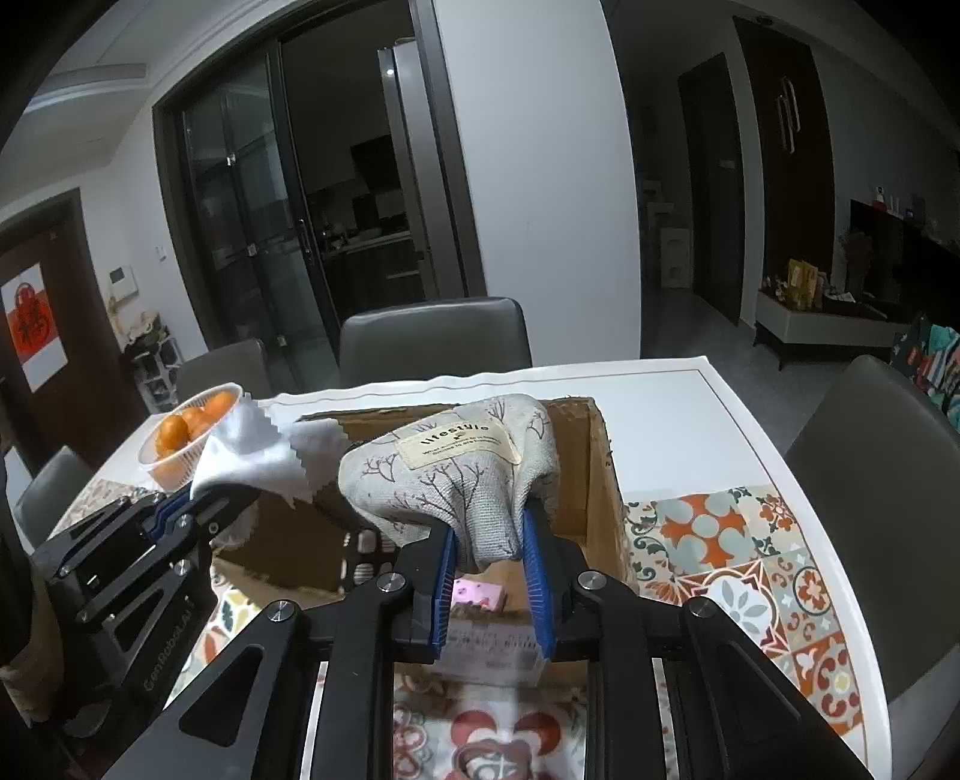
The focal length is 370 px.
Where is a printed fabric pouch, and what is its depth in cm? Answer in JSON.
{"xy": [465, 467], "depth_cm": 11.6}
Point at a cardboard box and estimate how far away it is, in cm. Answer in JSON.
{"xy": [294, 548], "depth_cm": 24.7}
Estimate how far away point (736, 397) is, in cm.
43.5
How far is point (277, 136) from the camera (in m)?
1.055
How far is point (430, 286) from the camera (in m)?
1.584
